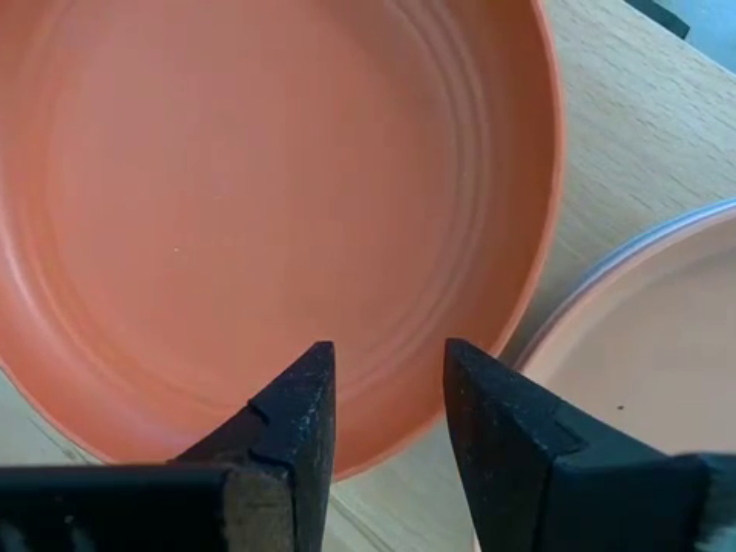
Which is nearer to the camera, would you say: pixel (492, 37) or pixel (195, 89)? pixel (492, 37)
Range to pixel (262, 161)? 171 millimeters
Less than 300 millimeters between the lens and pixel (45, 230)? yes
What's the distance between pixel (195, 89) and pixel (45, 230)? 76 millimeters
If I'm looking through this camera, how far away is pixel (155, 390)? 174 millimeters
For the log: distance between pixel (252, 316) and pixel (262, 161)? 55 millimeters
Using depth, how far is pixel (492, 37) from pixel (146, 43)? 120 millimeters
